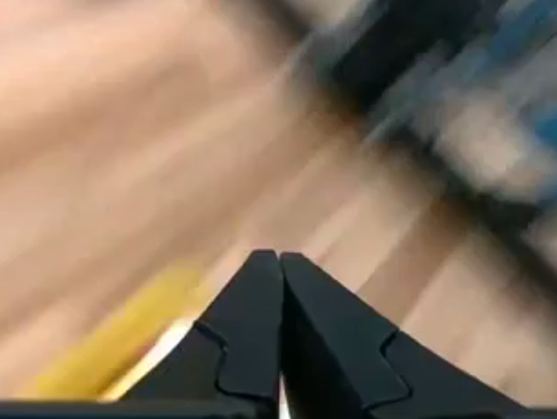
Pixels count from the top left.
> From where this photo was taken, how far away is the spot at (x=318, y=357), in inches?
2.9 inches
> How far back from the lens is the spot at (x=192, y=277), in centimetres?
42.5 centimetres
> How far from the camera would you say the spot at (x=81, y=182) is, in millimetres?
416 millimetres
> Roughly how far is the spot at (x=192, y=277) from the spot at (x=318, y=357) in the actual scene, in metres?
0.360 metres
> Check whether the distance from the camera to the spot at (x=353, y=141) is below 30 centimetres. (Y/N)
N
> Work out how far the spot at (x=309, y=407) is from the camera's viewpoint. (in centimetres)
7.9 centimetres
